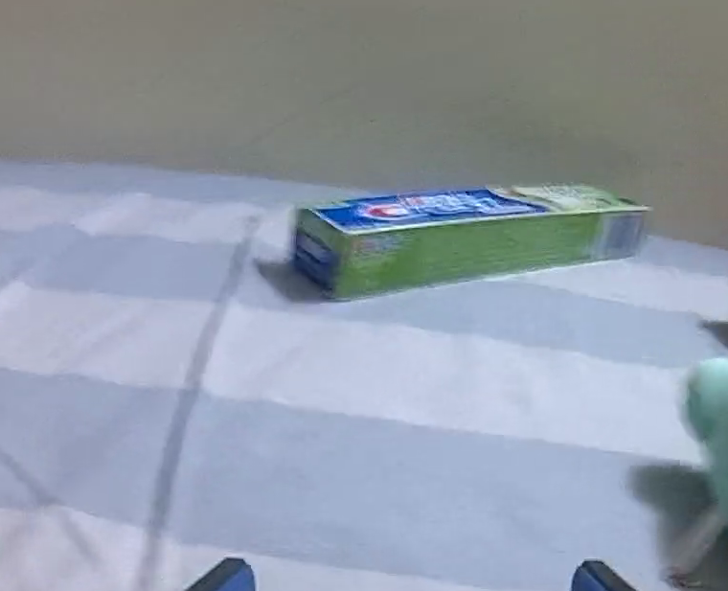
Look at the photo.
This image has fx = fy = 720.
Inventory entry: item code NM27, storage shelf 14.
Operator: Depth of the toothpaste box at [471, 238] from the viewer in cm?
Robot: 30.8cm
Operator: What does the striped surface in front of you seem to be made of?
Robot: Fabric
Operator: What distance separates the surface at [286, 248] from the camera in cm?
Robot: 32.7cm
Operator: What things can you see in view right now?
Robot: A toothpaste box, a striped cloth, part of a mint-green object, and gripper tips
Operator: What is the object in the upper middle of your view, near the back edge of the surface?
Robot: A green and blue toothpaste box
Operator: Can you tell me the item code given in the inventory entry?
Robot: The item code in the entry is NM27.
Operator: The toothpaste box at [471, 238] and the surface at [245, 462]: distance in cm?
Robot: 15.8cm
